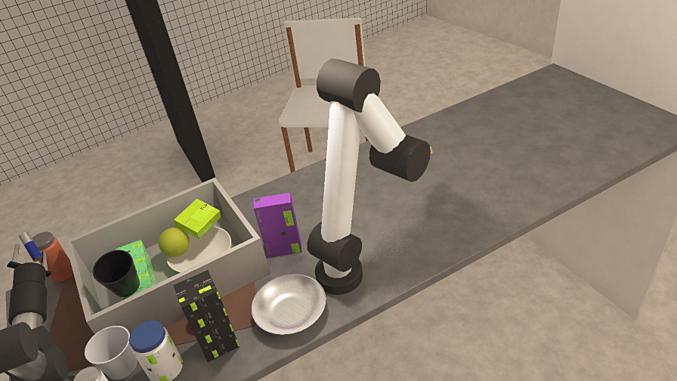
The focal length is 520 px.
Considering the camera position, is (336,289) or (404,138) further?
(336,289)

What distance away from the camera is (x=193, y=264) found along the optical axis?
1.325 m

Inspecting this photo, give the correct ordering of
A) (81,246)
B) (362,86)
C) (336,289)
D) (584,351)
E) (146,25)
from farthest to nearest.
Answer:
(146,25), (584,351), (81,246), (336,289), (362,86)

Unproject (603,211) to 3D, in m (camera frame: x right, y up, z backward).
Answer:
(1.039, -0.082, -2.025)

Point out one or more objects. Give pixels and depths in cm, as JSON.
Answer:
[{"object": "box", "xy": [197, 218], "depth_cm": 130.2}, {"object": "cup", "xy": [115, 271], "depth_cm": 118.2}, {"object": "bowl", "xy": [289, 304], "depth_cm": 119.4}]

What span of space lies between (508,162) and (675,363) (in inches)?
44.97

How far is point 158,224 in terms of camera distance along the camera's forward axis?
138.0 centimetres

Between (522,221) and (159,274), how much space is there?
3.072 ft

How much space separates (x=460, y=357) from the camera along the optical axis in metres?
2.062

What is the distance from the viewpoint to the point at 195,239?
1.384 m

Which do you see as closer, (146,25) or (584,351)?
(584,351)

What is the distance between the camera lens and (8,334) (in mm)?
862

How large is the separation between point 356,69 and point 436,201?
571 mm

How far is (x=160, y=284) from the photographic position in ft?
3.698

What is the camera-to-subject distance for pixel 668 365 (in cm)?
193.7

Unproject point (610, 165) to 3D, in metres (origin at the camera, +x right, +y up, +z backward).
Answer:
(0.766, 0.071, -1.456)

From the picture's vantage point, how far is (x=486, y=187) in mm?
1443

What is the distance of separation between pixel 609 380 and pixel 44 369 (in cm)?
186.2
